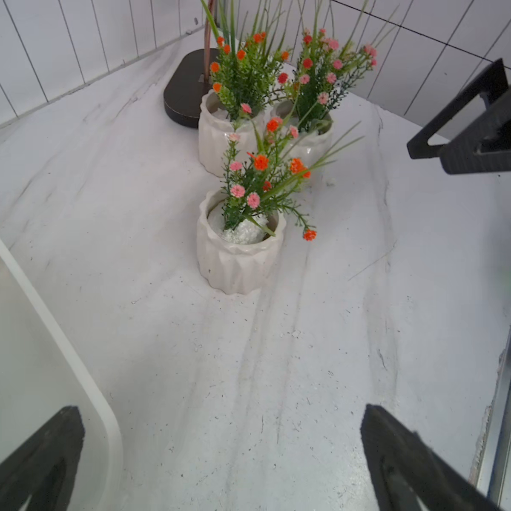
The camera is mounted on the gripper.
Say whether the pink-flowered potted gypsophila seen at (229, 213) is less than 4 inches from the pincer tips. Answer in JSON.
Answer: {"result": false}
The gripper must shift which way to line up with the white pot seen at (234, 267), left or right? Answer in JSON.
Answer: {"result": "right"}
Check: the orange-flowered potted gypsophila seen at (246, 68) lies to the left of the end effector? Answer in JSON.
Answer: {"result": false}
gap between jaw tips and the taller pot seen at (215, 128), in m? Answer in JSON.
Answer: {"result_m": 0.33}
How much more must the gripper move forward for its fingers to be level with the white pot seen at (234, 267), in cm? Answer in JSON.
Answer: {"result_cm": 19}
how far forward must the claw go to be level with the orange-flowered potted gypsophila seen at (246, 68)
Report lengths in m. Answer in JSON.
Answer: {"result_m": 0.30}
